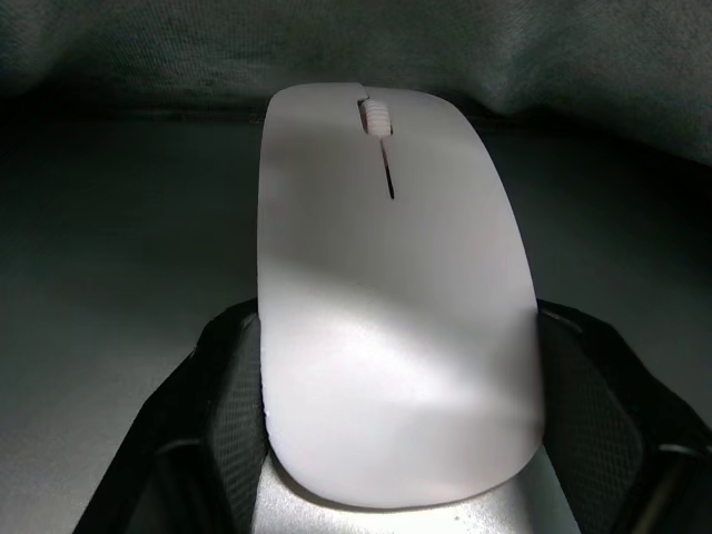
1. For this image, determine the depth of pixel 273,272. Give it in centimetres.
~8.7 centimetres
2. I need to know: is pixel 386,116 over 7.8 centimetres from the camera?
yes
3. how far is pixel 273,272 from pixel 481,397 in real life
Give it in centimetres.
~4.7 centimetres
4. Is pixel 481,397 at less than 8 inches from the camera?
yes
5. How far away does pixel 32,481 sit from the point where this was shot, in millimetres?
~81 millimetres
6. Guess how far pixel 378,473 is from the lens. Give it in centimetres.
~7.8 centimetres
